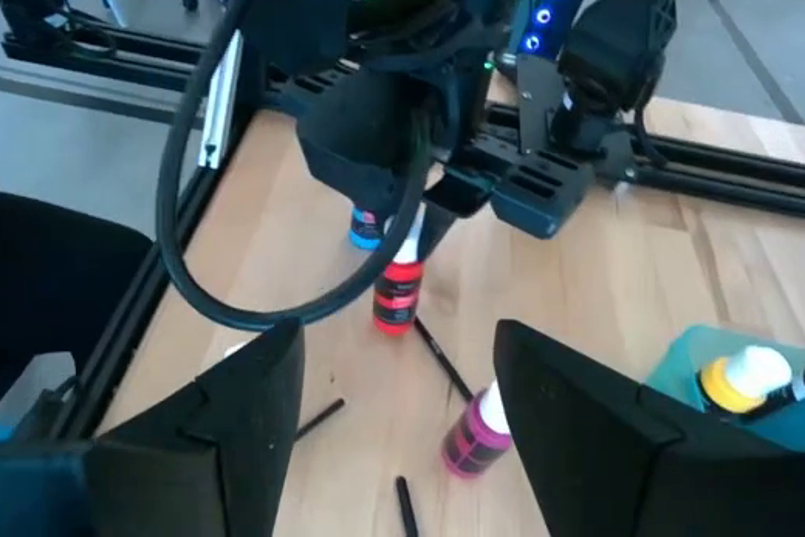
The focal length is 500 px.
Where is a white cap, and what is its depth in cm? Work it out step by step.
Position in the image: (757, 367)
Opposite edges: (744, 348), (768, 391)
Apparent size = √((768 - 744)² + (391 - 348)²) = 49 px
Physical size ≈ 2.8 cm
Depth = focal length × physical size / apparent size = 500 × 2.8 / 49 = 28.6 cm
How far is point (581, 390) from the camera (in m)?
0.07
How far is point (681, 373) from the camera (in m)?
0.34
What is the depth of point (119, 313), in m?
0.38
